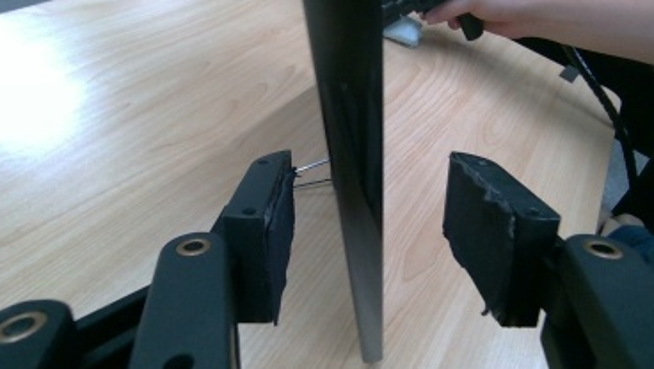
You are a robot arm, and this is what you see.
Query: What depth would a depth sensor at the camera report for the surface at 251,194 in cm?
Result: 8 cm
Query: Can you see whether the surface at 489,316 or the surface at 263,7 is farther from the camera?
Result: The surface at 263,7
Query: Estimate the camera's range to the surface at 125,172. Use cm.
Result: 30 cm
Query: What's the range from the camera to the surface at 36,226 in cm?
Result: 26 cm
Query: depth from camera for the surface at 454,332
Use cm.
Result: 28 cm
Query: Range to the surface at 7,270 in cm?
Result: 24 cm
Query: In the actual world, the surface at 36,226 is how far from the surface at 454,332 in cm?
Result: 30 cm
